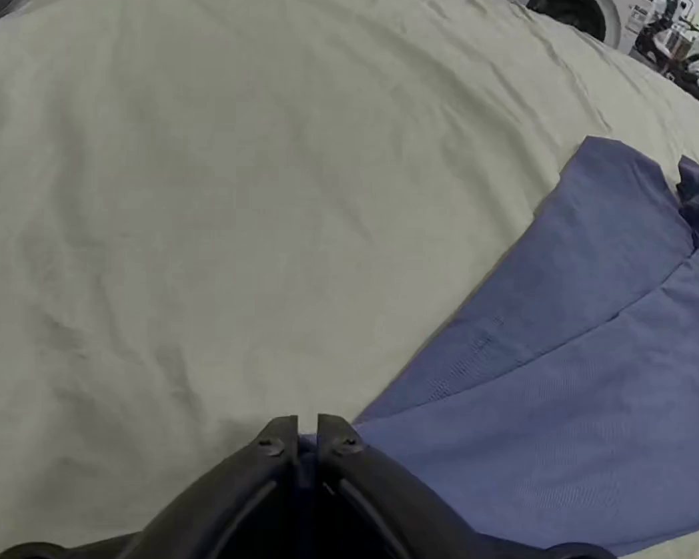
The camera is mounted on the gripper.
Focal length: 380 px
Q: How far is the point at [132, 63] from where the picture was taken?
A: About 22.2 cm
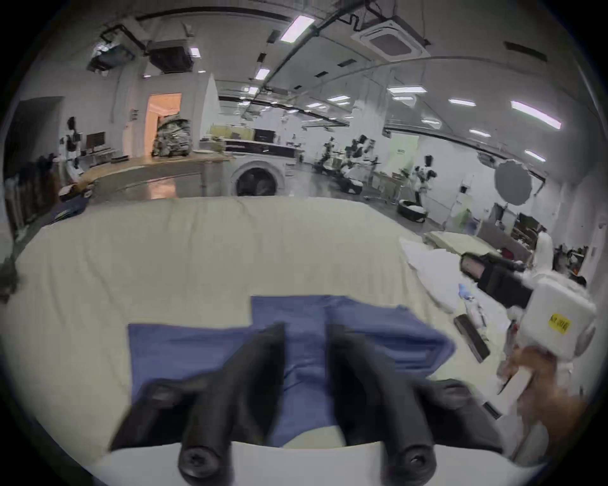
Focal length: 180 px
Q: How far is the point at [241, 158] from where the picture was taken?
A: About 120.0 cm
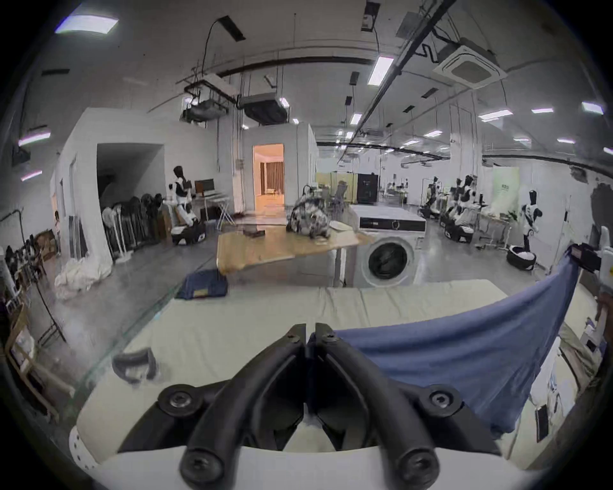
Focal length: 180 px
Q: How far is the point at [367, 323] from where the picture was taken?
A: About 67.9 cm
